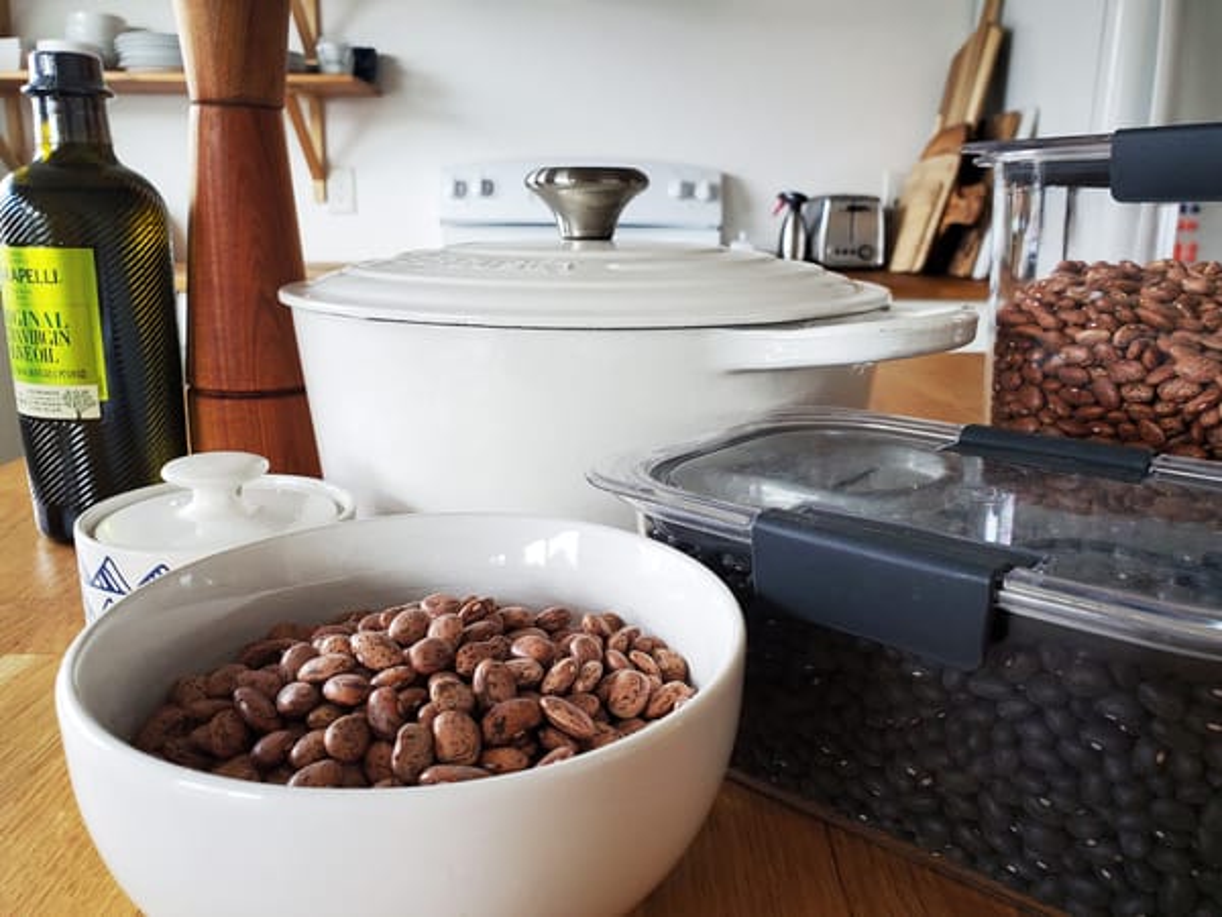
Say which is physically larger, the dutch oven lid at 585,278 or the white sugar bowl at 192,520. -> the dutch oven lid
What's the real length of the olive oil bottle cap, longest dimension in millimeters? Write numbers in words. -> thirty-two millimetres
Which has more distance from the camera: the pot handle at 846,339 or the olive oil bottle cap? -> the olive oil bottle cap
